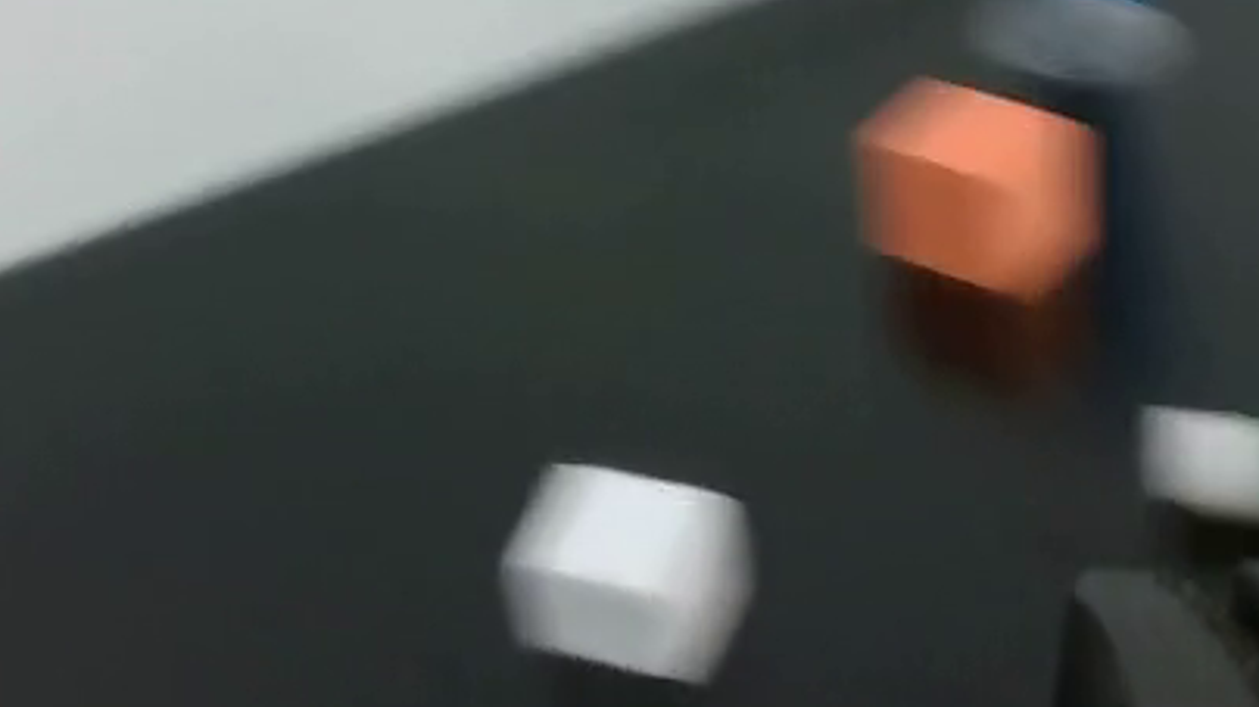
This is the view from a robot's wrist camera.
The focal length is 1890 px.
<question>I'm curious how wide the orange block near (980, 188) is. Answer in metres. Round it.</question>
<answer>approx. 0.05 metres</answer>
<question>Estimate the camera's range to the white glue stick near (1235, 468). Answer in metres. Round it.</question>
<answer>approx. 0.42 metres</answer>
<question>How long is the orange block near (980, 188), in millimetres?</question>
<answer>approx. 78 millimetres</answer>
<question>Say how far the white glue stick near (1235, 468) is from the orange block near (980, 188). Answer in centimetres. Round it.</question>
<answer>approx. 10 centimetres</answer>
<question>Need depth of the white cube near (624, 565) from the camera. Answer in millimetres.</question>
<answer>approx. 415 millimetres</answer>
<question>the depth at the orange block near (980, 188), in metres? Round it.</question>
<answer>approx. 0.49 metres</answer>
